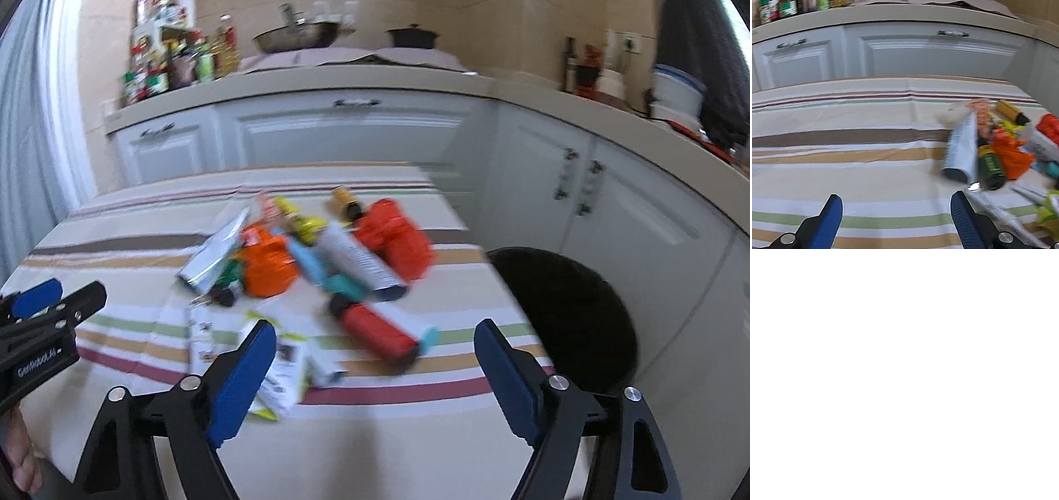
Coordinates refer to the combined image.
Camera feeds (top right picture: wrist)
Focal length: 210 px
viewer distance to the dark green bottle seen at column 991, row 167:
19.7cm
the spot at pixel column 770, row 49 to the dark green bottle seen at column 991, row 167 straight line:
81.3cm
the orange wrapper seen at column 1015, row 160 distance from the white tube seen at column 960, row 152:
6.4cm
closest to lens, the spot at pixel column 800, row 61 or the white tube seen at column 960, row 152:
the white tube seen at column 960, row 152
